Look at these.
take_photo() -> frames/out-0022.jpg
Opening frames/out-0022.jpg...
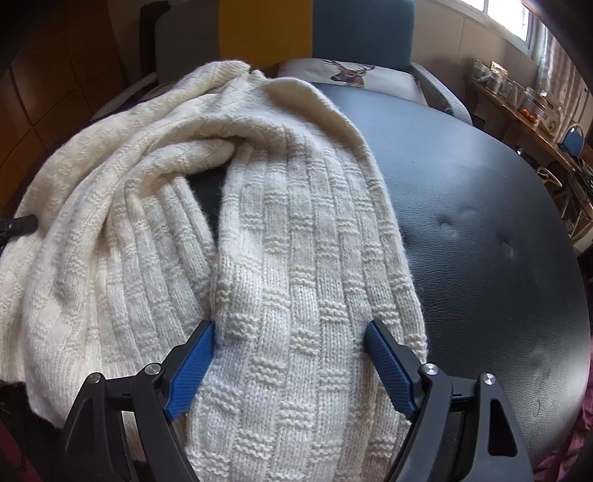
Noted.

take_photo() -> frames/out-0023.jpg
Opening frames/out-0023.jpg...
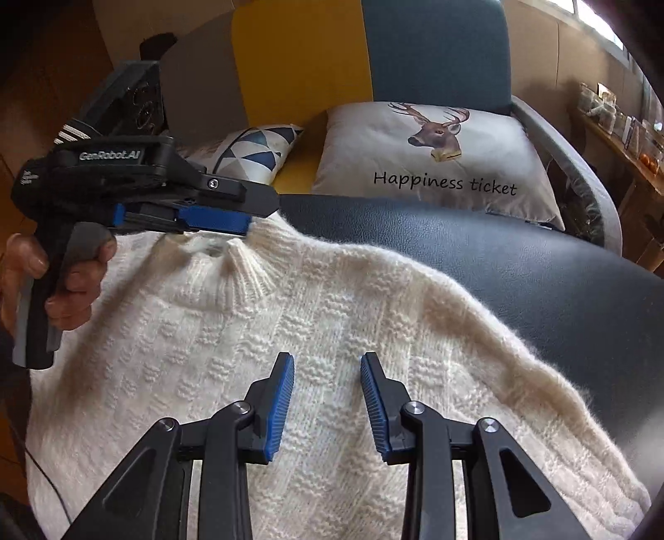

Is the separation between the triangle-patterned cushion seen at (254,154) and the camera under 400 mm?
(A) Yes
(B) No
B
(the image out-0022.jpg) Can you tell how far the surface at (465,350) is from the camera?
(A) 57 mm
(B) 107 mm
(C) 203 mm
B
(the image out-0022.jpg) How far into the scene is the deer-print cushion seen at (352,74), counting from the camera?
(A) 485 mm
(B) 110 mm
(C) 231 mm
A
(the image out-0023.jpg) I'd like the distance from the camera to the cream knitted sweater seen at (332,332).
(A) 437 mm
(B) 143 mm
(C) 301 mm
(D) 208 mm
B
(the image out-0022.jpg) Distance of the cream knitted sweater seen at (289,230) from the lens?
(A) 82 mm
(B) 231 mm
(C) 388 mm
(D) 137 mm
D
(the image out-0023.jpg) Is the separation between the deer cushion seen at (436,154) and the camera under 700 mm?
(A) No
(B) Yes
B
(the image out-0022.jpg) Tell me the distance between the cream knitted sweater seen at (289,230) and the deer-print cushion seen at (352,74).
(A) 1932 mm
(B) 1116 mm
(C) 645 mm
C
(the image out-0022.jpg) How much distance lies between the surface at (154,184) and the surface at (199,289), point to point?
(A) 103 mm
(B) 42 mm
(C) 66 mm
A
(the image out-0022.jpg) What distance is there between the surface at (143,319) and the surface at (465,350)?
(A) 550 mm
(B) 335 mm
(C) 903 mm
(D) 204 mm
D
